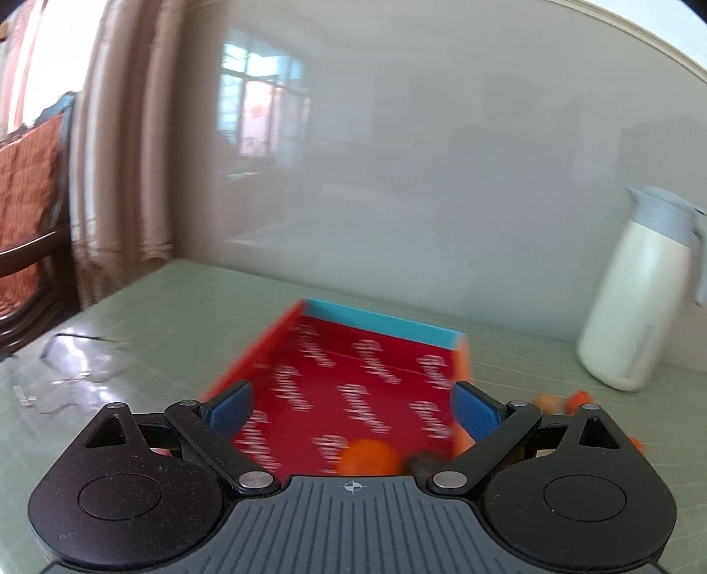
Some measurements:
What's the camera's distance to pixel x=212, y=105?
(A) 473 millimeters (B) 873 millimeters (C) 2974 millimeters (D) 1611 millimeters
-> (A) 473 millimeters
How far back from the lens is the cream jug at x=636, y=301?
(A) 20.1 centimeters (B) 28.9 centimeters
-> (B) 28.9 centimeters
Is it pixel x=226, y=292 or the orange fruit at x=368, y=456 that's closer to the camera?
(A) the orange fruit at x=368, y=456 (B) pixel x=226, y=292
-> (A) the orange fruit at x=368, y=456
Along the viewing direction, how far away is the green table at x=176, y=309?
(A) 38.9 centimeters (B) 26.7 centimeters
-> (A) 38.9 centimeters
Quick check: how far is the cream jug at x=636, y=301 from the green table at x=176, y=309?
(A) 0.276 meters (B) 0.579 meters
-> (B) 0.579 meters
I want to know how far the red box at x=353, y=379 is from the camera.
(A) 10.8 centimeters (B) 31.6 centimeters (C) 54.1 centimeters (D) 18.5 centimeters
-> (B) 31.6 centimeters
